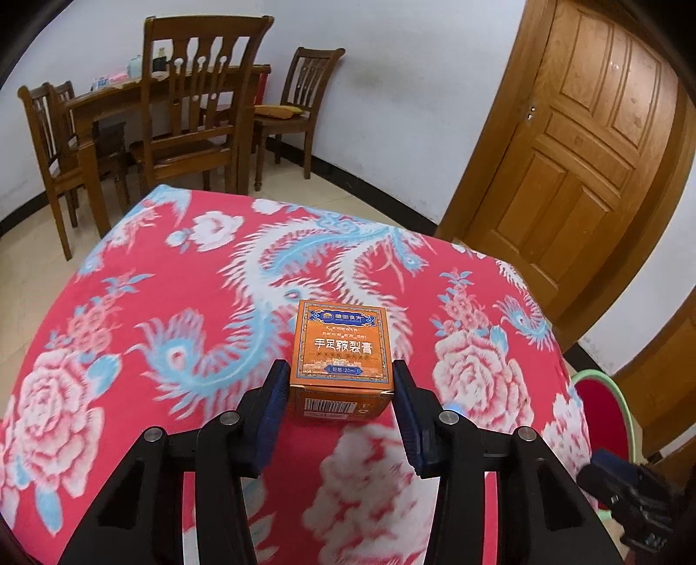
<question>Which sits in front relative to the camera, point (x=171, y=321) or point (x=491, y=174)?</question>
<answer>point (x=171, y=321)</answer>
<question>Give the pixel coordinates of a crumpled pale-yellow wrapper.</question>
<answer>not in the image</answer>
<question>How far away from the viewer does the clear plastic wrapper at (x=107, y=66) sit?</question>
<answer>clear plastic wrapper not visible</answer>
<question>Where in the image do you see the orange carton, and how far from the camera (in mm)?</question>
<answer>(x=342, y=361), 113 millimetres</answer>
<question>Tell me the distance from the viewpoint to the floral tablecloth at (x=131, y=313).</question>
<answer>170 millimetres</answer>
